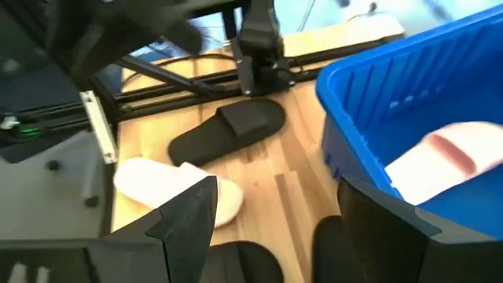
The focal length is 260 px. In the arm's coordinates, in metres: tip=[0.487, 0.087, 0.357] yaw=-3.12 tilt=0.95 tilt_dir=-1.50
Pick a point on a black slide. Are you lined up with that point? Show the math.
Black slide: at (245, 121)
Spot straight below the gripper: (279, 279)
Gap right in the picture ~ -0.055 m
Gap up in the picture ~ 0.276 m
Picture right, in the arm's axes = (cos(yaw), sin(yaw)) = (cos(-3.12), sin(-3.12)) = (-1.000, -0.022)
Picture up, in the arm's axes = (-sin(yaw), cos(yaw)) = (0.022, -1.000)
Move = gap right * picture right + gap up * picture up = -0.055 * (-1.000, -0.022) + 0.276 * (0.022, -1.000) = (0.061, -0.275) m
Goal = tip + move = (0.487, 0.087) + (0.061, -0.275) = (0.548, -0.188) m
Length of the move = sqrt(0.061**2 + (-0.275)**2) = 0.282 m
Lined up (within 0.02 m)? 0.282 >= 0.02, so no
